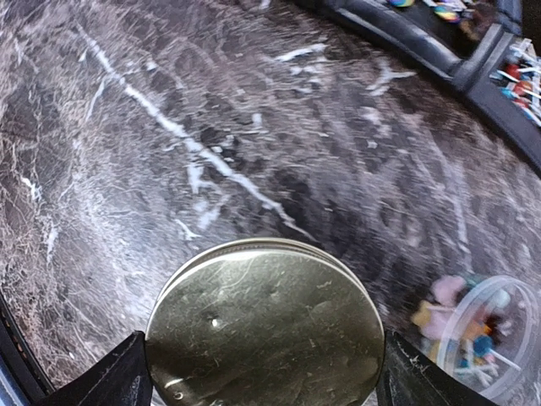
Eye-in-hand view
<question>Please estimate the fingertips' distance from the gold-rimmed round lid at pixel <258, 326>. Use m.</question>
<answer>About 0.017 m straight-line.</answer>
